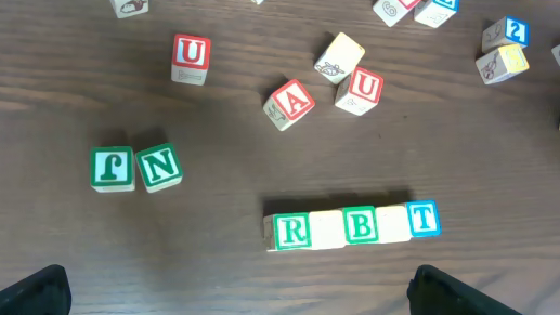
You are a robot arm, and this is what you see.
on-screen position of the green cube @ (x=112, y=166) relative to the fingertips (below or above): above
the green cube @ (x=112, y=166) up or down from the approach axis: down
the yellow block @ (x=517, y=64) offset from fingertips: right: 290 mm, up: 4 mm, forward: 299 mm
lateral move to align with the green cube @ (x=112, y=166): left: 92 mm
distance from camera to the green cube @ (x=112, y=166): 262 mm
